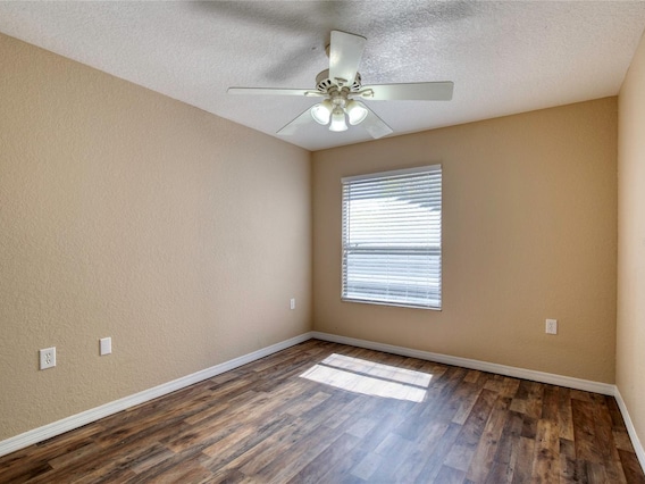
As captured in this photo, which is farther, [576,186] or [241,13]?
[576,186]

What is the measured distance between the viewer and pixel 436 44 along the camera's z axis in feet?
6.88

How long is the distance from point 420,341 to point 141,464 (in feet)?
8.86

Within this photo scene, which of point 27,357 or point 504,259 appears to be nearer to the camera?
point 27,357

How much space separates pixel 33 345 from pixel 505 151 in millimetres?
3929

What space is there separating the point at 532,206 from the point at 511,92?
1.01 meters

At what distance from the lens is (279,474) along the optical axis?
6.01ft

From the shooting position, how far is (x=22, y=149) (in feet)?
6.76

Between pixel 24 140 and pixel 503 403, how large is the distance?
12.2 feet

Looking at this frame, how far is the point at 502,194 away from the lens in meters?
3.24

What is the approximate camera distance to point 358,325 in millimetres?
4105

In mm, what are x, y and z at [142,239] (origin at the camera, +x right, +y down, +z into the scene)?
(-1394, -22, 2666)

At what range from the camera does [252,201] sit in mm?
3618

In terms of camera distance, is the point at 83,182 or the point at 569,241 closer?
the point at 83,182

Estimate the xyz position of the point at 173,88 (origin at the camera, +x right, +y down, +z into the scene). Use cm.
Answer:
(-116, -119, 268)

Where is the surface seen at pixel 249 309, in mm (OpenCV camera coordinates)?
(-760, 699, 3573)

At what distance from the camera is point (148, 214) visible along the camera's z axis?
2703mm

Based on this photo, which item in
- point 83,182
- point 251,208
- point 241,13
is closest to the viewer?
point 241,13

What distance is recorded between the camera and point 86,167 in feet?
7.72

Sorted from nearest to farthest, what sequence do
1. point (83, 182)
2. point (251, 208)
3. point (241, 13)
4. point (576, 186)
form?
point (241, 13)
point (83, 182)
point (576, 186)
point (251, 208)

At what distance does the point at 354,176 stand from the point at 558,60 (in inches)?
87.1

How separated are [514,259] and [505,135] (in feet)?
3.76

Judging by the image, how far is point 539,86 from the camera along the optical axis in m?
2.63
